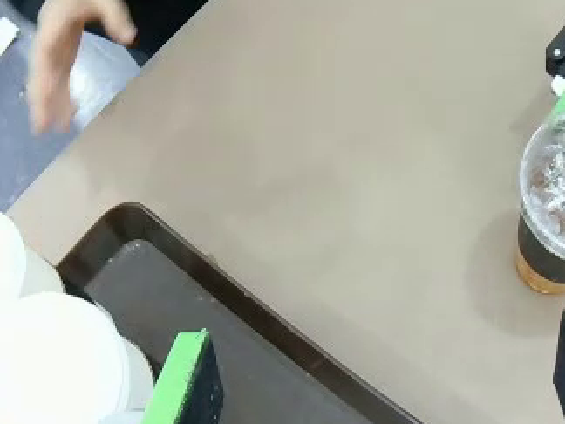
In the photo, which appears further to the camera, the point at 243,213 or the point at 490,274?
the point at 243,213

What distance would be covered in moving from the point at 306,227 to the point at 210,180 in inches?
3.67

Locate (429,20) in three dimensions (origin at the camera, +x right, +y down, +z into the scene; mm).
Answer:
(135, -173, 546)

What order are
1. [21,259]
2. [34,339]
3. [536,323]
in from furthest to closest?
[536,323] > [21,259] > [34,339]

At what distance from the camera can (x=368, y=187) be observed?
501 mm

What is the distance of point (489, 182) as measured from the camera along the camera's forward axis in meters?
0.482

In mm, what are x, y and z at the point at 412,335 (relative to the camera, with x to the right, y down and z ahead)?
(94, 92, 452)

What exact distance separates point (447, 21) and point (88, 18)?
32.1 cm

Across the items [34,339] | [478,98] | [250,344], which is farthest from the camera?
[478,98]

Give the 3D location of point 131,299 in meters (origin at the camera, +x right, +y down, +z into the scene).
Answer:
(-0.122, 0.072, 0.501)

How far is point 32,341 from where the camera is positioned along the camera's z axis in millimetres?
316

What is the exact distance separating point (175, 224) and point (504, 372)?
285 millimetres

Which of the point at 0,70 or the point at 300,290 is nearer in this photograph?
the point at 300,290

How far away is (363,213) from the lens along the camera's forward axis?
1.619ft

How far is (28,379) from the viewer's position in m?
0.310

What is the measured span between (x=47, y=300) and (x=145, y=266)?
0.599ft

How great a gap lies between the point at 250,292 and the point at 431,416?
0.166 m

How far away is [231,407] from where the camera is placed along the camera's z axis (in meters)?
0.455

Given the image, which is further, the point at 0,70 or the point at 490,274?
the point at 0,70

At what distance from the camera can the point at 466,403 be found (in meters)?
0.426

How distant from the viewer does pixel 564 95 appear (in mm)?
386

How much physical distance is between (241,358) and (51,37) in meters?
0.304

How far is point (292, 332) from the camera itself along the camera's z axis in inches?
17.57
